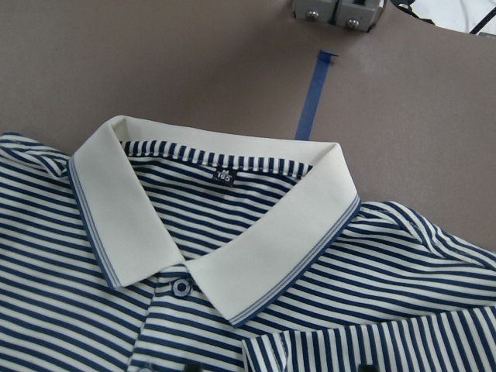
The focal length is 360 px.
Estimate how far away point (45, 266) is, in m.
0.219
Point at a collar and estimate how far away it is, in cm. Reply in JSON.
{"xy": [242, 277], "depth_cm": 21.4}
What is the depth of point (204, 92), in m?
0.273
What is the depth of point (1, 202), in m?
0.231
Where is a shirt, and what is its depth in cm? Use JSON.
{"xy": [167, 247], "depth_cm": 22.0}
